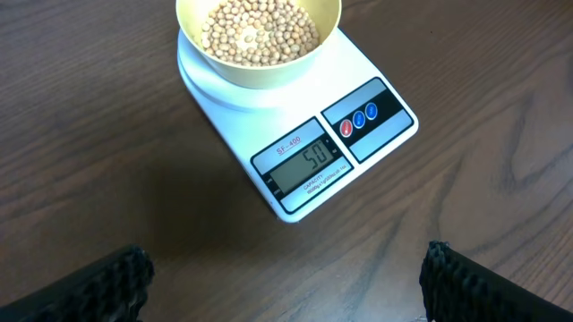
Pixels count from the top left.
> Left or right of the gripper: the small round buttons near [358, 117]?
right
> What is the depth gap between the gripper fingertips and the small round buttons near [358, 117], along the approach direction only? Report lengths in m.
0.173
